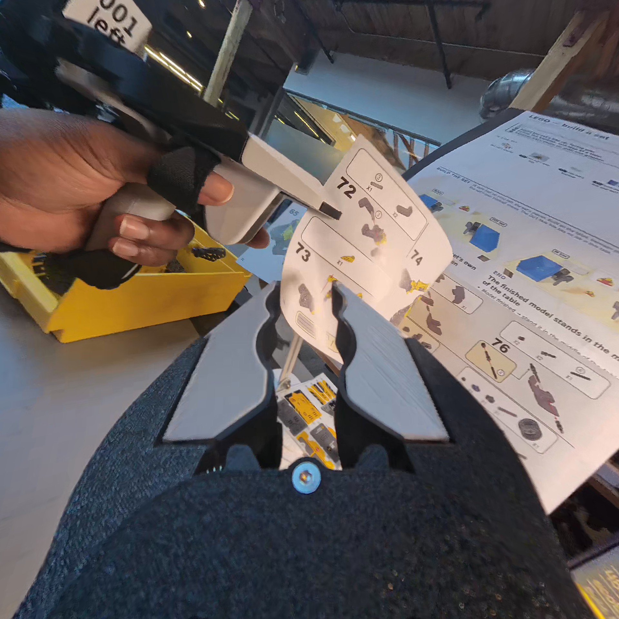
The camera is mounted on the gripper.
**Question:** Estimate how far from the lens the spot at pixel (563,3) is. Give it in inches.
**Answer:** 89.7 in

**Question:** Assess if the spot at pixel (572,83) is at a larger distance from the camera than the spot at pixel (181,421).
**Answer:** yes

**Question:** Does the spot at pixel (202,448) fall at a range of less than 1.1 in from the camera?
**Answer:** no

**Question:** Find the difference in distance from the camera, the spot at pixel (65,390) versus the spot at pixel (84,108). Give it in inches.
**Answer:** 4.4 in

**Question:** How far is the spot at pixel (563,3) from the spot at pixel (572,83)? Give it in inches.
**Answer:** 32.9 in

**Question:** Along the viewing direction, how far away is the spot at pixel (211,369)? Give it in inches.
**Answer:** 3.2 in

